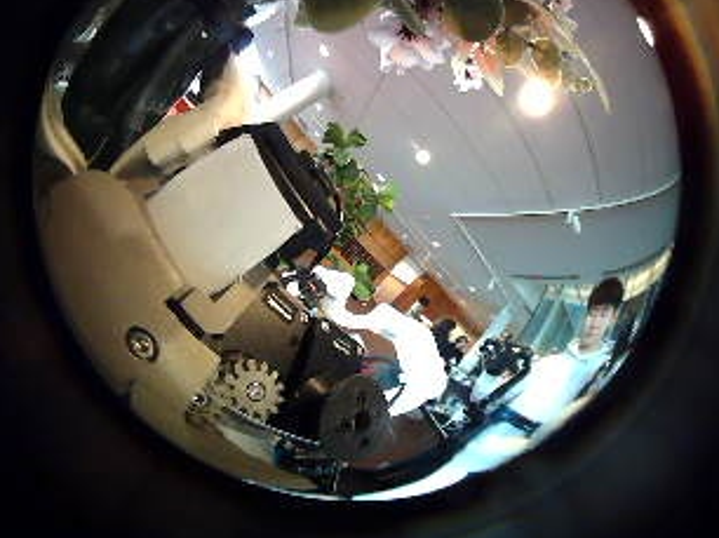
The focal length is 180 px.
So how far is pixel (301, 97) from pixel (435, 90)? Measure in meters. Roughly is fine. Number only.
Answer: 2.3
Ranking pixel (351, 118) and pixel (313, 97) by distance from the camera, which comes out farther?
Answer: pixel (351, 118)
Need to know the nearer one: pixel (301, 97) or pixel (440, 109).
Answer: pixel (440, 109)
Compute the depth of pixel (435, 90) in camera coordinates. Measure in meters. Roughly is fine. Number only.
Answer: 1.0
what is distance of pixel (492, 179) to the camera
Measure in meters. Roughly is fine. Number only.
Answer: 1.6
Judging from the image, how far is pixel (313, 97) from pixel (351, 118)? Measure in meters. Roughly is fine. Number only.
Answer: 0.9
